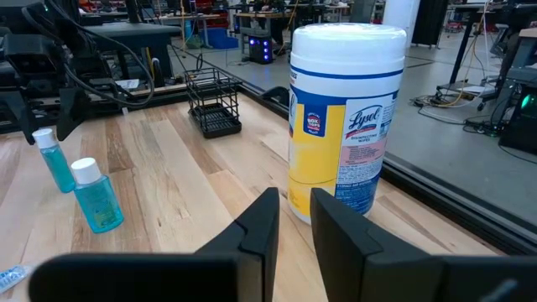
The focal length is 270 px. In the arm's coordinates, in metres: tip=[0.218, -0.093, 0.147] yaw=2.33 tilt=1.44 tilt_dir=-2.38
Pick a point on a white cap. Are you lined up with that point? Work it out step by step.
White cap: at (85, 167)
Spot straight below the gripper: below the image
Offset right in the image ≈ -0.204 m
Offset up in the image ≈ 0.152 m
Image right, in the arm's axes = (cos(yaw), sin(yaw)) = (cos(2.33), sin(2.33)) = (-0.688, 0.725)
Image up, in the arm's axes = (-sin(yaw), cos(yaw)) = (-0.725, -0.688)
Move = offset right · image right + offset up · image up = -0.204 · (-0.688, 0.725) + 0.152 · (-0.725, -0.688) = (0.030, -0.252) m
Goal = tip + move = (0.218, -0.093) + (0.030, -0.252) = (0.248, -0.345) m
Length of the move = √(0.030² + (-0.252)²) = 0.254 m
Lined up (within 0.02 m)? 0.254 ≥ 0.02, so no
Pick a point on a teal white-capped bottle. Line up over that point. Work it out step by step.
Teal white-capped bottle: at (94, 190)
Spot straight below the gripper: below the image
Offset right in the image ≈ -0.203 m
Offset up in the image ≈ 0.151 m
Image right, in the arm's axes = (cos(yaw), sin(yaw)) = (cos(2.33), sin(2.33)) = (-0.688, 0.725)
Image up, in the arm's axes = (-sin(yaw), cos(yaw)) = (-0.725, -0.688)
Move = offset right · image right + offset up · image up = -0.203 · (-0.688, 0.725) + 0.151 · (-0.725, -0.688) = (0.030, -0.251) m
Goal = tip + move = (0.218, -0.093) + (0.030, -0.251) = (0.248, -0.344) m
Length of the move = √(0.030² + (-0.251)²) = 0.253 m
Already lined up (within 0.02 m)? 0.253 ≥ 0.02, so no
